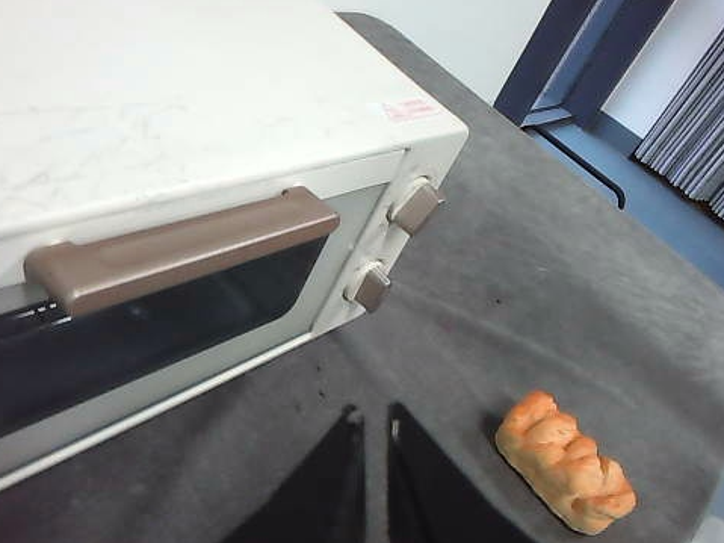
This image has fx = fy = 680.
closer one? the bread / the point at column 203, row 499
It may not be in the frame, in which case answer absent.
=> the point at column 203, row 499
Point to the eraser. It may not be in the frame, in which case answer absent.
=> absent
